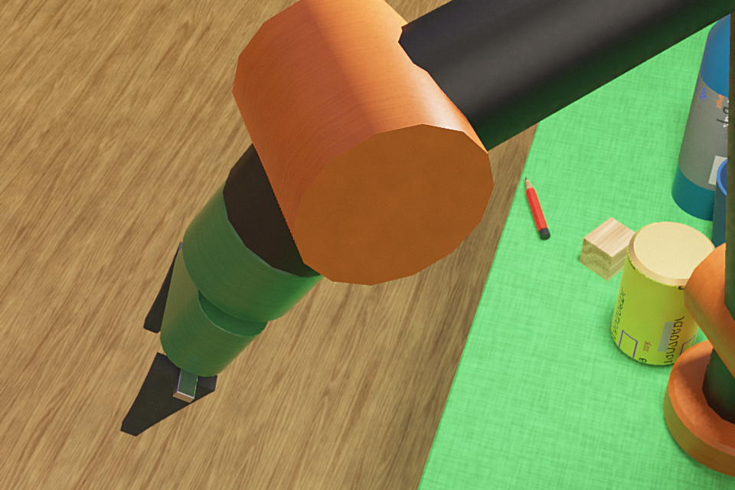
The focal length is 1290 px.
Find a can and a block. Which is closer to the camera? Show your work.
Can: at (658, 292), depth ≈ 105.9 cm
Block: at (606, 249), depth ≈ 117.9 cm
Comparison: 105.9 < 117.9
Answer: can
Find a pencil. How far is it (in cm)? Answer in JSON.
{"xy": [537, 211], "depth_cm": 124.6}
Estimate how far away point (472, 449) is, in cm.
106.2
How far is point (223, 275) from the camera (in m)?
0.66
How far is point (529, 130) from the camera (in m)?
2.45
